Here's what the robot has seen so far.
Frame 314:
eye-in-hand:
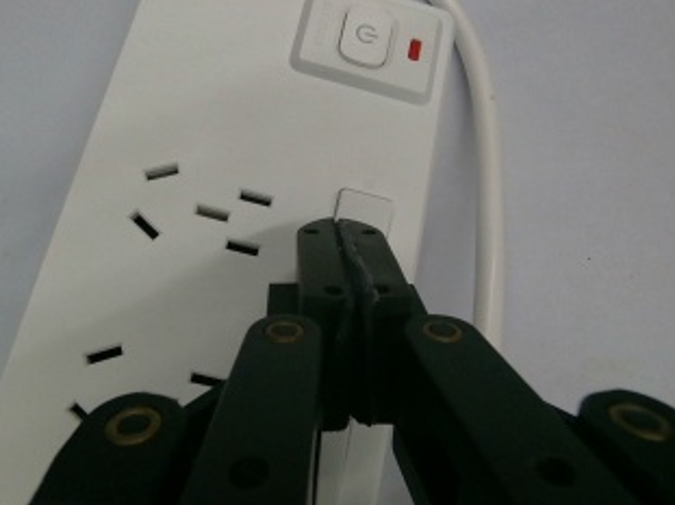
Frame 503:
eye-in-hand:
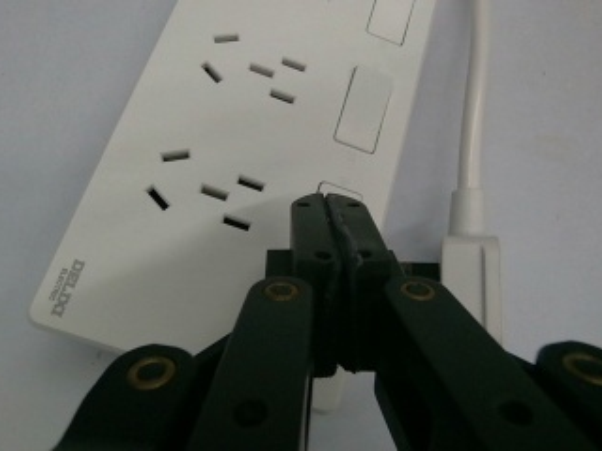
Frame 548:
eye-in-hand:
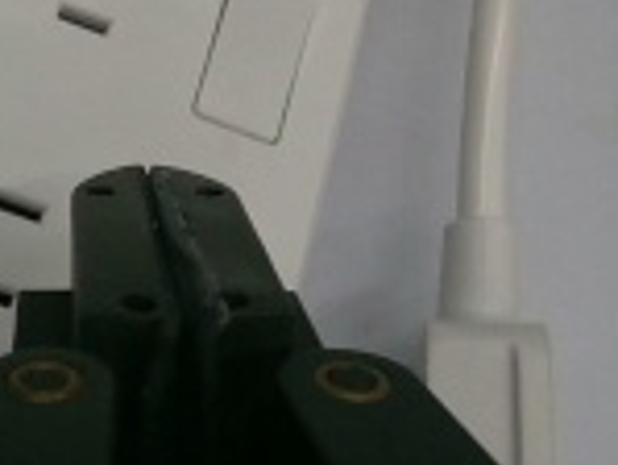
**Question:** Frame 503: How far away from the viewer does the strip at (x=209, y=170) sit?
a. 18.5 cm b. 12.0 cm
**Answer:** b

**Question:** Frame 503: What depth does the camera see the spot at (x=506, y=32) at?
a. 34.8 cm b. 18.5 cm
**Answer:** b

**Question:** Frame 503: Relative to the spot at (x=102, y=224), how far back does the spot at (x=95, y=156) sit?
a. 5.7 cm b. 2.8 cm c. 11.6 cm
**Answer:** b

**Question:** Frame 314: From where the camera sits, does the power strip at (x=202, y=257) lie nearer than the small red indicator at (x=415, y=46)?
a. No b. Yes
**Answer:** b

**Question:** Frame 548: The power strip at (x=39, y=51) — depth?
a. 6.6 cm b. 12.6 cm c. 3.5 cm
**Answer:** b

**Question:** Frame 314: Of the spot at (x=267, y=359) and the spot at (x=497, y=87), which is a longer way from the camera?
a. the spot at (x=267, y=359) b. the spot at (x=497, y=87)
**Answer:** b

